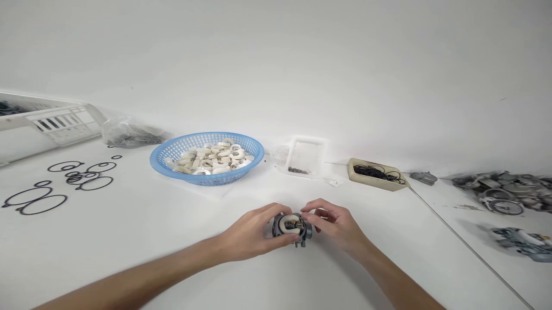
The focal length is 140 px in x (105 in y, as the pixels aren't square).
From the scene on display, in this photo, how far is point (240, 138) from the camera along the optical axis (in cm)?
49.1

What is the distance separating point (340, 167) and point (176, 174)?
0.529 m

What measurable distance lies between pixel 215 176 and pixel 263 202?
14.9 cm

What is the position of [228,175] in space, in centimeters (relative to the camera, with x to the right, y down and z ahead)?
(-12.1, 6.7, 32.4)

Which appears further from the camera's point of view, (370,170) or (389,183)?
(370,170)

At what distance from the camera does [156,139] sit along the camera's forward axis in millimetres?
521

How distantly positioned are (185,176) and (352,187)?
47.0 centimetres

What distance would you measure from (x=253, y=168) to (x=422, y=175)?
64.2cm

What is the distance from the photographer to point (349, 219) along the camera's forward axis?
0.239 m

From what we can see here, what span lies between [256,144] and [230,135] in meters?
0.117

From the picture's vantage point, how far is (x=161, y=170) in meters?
0.291

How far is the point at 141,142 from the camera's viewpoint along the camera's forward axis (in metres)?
0.495

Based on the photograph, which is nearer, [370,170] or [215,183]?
[215,183]

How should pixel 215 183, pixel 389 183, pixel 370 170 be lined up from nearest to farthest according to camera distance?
pixel 215 183 < pixel 389 183 < pixel 370 170

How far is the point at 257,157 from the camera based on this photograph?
0.376 m

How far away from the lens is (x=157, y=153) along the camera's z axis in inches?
13.39

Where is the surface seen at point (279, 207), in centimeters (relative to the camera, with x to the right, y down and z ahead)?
(0.2, 12.7, 24.7)

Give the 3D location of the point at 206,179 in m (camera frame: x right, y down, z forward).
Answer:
(-0.168, 0.077, 0.314)

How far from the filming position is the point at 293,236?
228mm

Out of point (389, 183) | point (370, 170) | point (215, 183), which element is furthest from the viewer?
point (370, 170)

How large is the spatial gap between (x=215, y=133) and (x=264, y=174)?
262mm

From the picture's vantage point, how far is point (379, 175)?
0.487 metres
